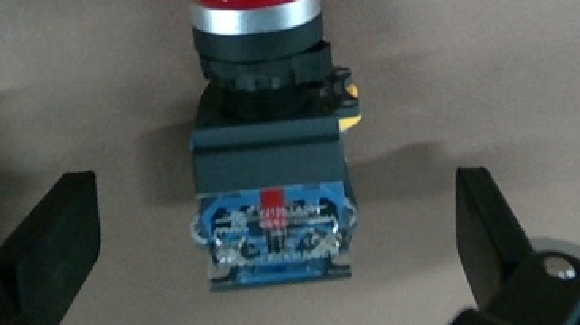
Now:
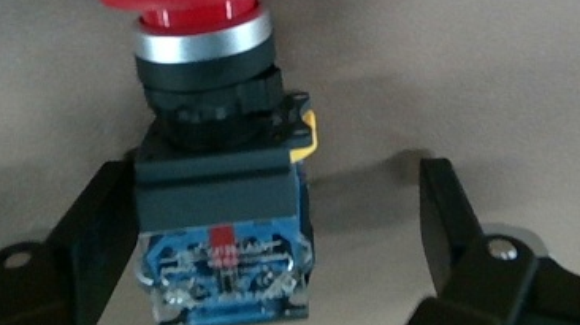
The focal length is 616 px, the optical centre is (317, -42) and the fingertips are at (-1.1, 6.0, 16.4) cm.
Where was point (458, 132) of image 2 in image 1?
[488, 109]
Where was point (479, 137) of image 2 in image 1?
[507, 114]
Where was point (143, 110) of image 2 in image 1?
[192, 82]
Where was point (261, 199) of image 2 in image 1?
[311, 164]
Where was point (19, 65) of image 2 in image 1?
[74, 39]
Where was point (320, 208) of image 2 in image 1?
[357, 179]
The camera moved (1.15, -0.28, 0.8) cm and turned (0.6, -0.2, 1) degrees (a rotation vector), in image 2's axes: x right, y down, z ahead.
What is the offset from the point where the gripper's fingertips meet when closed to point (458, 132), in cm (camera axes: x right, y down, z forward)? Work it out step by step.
Match in image 1: (488, 109)
Lens distortion: small
Corrected for the turn = (488, 109) rotated by (-0.6, 0.2, -1) degrees = (493, 113)
Disparity in x = 493 - 458 = 35 px
Pixels from centre = 493 - 317 = 176 px
Depth = (focal length * move right - pixels from centre * move ahead) / disparity = (616 * 1.15 - 176 * 0.8) / 35 = (708.4 - 140.8) / 35 = 567.6 / 35 = 16.2 cm
Right of the camera = (x - centre x) * depth / focal length = (458 - 317) * 16.2 / 616 = 3.7 cm
Down from the camera = (y - centre y) * depth / focal length = (132 - (-42)) * 16.2 / 616 = 4.6 cm
From the fingertips = (right, down, depth) - fingertips = (3.7, 4.6, 16.2) - (-1.1, 6.0, 16.4) = (4.8, -1.4, -0.2) cm
Between the fingers? maybe
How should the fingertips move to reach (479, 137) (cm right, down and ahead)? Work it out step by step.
Match in image 1: (507, 114)
Lens distortion: small
Corrected for the turn = (507, 114) rotated by (-0.6, 0.2, -1) degrees = (513, 118)
Disparity in x = 513 - 479 = 34 px
Pixels from centre = 513 - 317 = 196 px
Depth = (focal length * move right - pixels from centre * move ahead) / disparity = (616 * 1.15 - 196 * 0.8) / 34 = (708.4 - 156.8) / 34 = 551.6 / 34 = 16.2 cm
Right of the camera = (x - centre x) * depth / focal length = (479 - 317) * 16.2 / 616 = 4.3 cm
Down from the camera = (y - centre y) * depth / focal length = (137 - (-42)) * 16.2 / 616 = 4.7 cm
From the fingertips = (right, down, depth) - fingertips = (4.3, 4.7, 16.2) - (-1.1, 6.0, 16.4) = (5.4, -1.3, -0.2) cm
Between the fingers? no
